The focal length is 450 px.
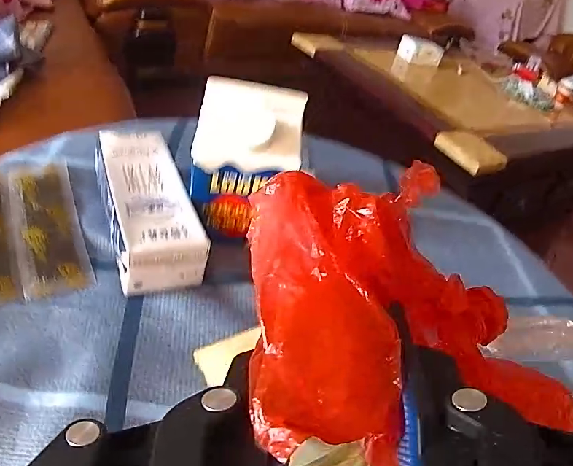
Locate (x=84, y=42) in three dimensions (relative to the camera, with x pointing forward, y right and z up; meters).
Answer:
(1.122, -0.596, 0.529)

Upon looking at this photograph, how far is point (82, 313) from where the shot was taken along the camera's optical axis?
253mm

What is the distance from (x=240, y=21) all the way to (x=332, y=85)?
70.1 cm

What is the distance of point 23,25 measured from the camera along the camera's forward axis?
3.771 feet

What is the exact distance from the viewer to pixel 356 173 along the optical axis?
0.425m

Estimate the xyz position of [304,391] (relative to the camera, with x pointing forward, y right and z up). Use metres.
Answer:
(0.087, 0.003, -0.032)

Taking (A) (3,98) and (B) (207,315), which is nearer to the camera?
(B) (207,315)

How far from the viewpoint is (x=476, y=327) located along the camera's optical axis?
0.408ft

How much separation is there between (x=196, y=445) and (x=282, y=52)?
6.636 feet

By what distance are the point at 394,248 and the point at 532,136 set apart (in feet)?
4.364

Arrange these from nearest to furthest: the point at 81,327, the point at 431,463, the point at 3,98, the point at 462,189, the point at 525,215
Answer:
the point at 431,463, the point at 81,327, the point at 3,98, the point at 462,189, the point at 525,215

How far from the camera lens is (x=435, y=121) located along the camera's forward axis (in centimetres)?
106.5

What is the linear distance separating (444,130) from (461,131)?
6.6 centimetres

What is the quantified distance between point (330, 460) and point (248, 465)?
0.096m

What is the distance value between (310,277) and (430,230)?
0.305 metres

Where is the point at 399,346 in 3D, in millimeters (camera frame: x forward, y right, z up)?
(96, 25, -25)

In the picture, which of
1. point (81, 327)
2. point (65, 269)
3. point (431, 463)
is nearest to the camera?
point (431, 463)

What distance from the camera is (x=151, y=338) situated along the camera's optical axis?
0.255 meters

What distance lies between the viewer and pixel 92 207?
1.041ft

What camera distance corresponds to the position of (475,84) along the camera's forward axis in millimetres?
1426

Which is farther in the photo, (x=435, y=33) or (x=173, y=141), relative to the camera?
(x=435, y=33)

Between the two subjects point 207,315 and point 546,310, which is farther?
point 546,310

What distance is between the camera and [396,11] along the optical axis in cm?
231.4
